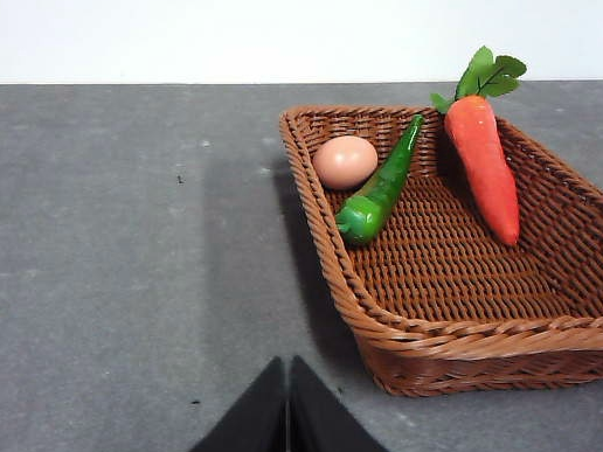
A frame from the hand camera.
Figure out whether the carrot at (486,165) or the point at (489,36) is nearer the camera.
carrot at (486,165)

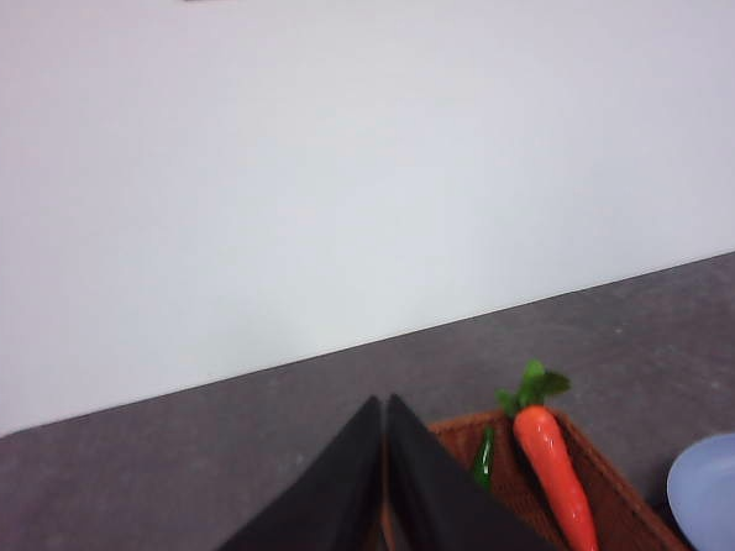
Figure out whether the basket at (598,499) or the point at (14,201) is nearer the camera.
basket at (598,499)

